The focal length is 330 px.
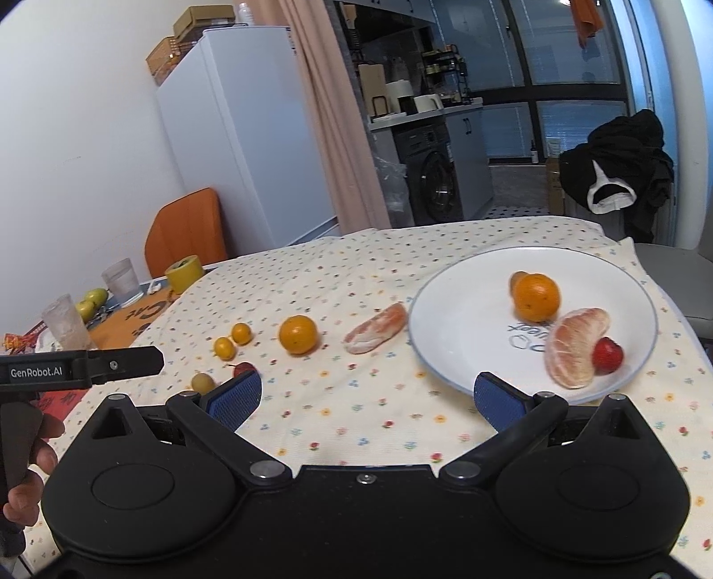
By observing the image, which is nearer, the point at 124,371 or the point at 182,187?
the point at 124,371

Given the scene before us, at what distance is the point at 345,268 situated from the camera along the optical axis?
0.481m

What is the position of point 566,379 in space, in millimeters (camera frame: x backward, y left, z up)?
(-194, -137, -58)

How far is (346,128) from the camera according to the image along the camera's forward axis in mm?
1239

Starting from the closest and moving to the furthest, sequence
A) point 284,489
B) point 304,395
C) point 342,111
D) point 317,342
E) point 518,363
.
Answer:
point 284,489
point 518,363
point 304,395
point 317,342
point 342,111

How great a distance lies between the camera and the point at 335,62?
111.4 cm

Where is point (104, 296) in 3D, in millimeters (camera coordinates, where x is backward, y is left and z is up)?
(-735, 750, -6)

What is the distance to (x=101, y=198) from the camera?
1.015 metres

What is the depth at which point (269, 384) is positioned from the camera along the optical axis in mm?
300

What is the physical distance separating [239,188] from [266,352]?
0.906 m

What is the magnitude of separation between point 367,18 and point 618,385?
207.8cm

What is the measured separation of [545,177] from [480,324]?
2.535 meters

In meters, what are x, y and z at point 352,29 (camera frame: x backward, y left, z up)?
(-1.315, 0.075, 1.372)

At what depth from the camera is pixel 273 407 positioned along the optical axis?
0.270 m

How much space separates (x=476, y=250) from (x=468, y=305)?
0.150 metres

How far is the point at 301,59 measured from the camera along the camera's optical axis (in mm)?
1052

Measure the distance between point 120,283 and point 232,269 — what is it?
32.4cm

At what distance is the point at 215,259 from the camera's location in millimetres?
1102

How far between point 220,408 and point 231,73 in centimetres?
116.4

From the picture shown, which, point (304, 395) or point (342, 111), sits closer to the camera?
point (304, 395)

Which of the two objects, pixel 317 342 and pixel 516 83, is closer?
pixel 317 342

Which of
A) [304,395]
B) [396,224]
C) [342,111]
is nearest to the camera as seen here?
[304,395]

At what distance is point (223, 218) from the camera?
1.212m
